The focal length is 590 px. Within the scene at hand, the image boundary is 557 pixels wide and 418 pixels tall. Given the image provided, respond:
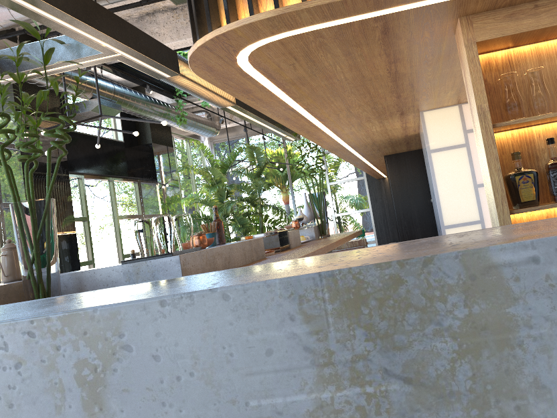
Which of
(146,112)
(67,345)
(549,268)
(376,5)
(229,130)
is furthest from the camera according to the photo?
(229,130)

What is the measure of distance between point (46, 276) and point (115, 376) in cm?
236

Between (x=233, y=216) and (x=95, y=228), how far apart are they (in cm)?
268

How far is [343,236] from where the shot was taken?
625 centimetres

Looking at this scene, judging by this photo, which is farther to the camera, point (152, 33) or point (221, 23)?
point (152, 33)

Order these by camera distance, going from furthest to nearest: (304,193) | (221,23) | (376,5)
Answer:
(304,193) > (221,23) > (376,5)

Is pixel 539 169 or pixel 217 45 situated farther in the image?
pixel 539 169

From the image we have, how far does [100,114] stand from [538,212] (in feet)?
18.1

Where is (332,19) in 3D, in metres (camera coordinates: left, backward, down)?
(-0.21, -2.29, -0.75)

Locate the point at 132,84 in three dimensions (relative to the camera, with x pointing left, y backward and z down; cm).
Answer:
(284, -1156, -243)

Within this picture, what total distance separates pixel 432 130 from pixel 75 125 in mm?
3090

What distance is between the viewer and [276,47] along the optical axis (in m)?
2.56

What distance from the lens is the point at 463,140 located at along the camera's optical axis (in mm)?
4898

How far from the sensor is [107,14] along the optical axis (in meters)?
2.94

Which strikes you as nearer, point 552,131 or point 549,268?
point 549,268

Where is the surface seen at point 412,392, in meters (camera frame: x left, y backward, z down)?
(-0.14, -0.61, 0.19)

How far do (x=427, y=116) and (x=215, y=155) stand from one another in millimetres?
11305

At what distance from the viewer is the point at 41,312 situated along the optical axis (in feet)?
2.44

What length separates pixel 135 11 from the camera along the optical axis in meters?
7.99

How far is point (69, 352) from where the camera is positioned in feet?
2.30

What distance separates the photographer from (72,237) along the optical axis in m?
8.67

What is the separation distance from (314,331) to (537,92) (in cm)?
221

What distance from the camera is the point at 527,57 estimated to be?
2664mm
